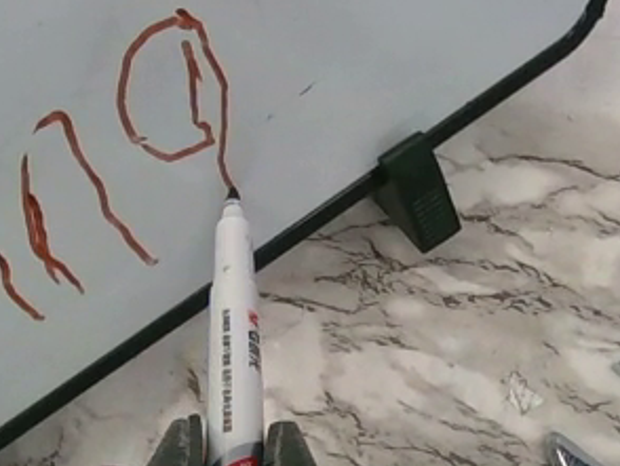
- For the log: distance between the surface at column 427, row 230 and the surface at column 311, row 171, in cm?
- 4 centimeters
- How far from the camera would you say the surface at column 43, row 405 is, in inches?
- Somewhere near 9 inches.
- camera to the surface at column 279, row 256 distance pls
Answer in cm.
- Around 24 centimeters.
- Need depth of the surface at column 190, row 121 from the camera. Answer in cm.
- The camera is 21 centimeters from the surface at column 190, row 121.
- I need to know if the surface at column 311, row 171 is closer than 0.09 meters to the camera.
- No
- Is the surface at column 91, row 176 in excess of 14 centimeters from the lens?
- Yes
